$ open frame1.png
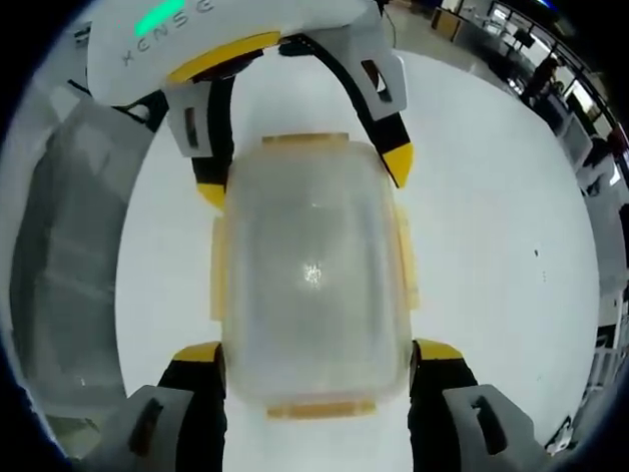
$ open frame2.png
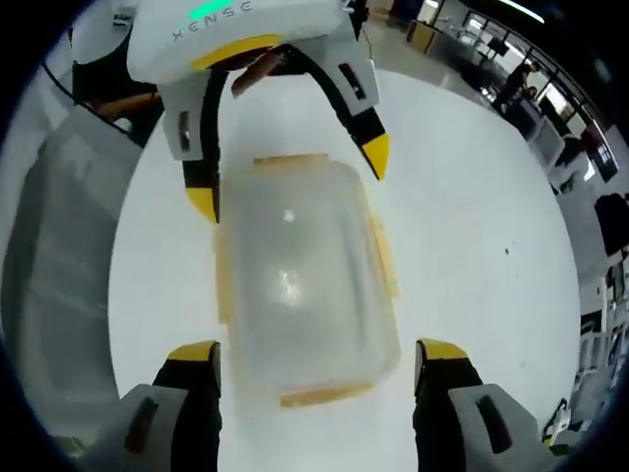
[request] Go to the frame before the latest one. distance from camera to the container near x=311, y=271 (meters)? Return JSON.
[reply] {"estimate_m": 0.126}
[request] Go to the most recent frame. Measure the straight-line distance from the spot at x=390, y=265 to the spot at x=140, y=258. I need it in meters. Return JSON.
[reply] {"estimate_m": 0.288}
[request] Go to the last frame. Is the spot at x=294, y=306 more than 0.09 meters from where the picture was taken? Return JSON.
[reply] {"estimate": true}
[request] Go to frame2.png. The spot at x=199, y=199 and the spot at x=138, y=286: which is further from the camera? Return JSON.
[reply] {"estimate": "spot at x=138, y=286"}
